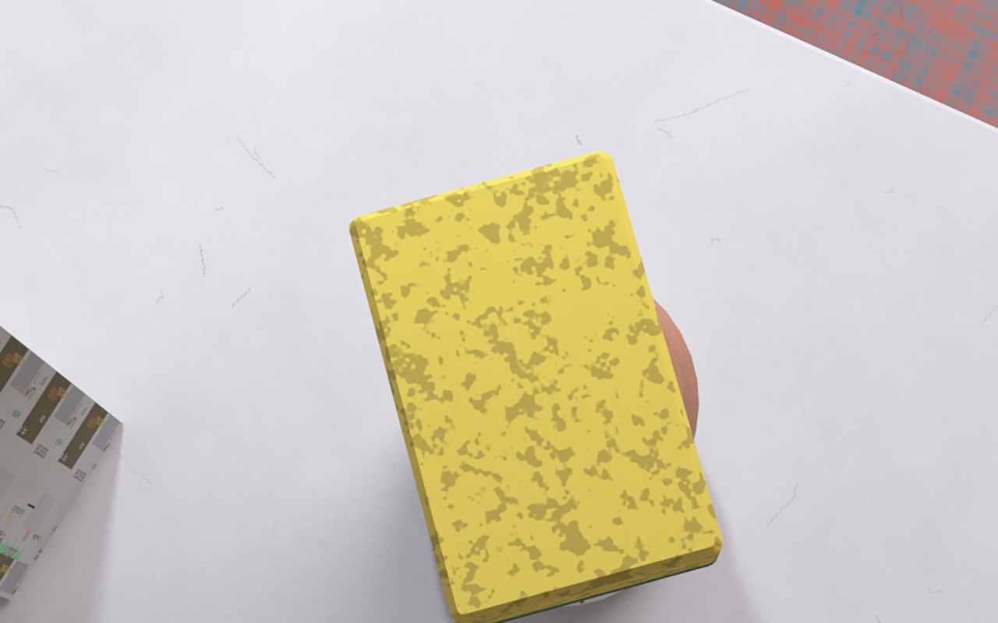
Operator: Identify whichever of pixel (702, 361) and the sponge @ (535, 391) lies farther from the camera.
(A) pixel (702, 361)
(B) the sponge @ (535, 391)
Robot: A
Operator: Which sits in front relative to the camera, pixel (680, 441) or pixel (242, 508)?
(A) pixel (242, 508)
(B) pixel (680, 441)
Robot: B
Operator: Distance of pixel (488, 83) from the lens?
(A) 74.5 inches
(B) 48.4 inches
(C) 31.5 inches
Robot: C
